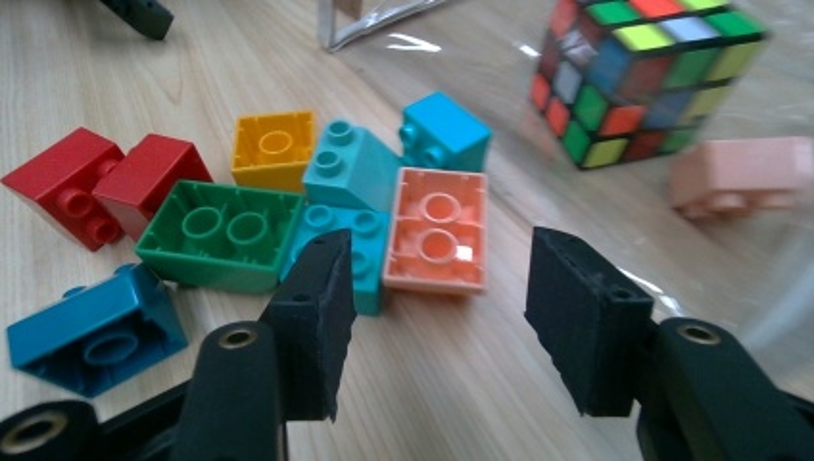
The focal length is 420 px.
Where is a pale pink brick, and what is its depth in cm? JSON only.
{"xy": [738, 173], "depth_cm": 14.5}
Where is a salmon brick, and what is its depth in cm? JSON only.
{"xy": [436, 231], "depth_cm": 13.2}
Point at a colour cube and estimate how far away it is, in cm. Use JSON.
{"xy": [644, 77], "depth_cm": 14.9}
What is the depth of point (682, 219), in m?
0.172
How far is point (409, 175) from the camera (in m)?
0.153
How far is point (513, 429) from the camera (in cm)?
12.5
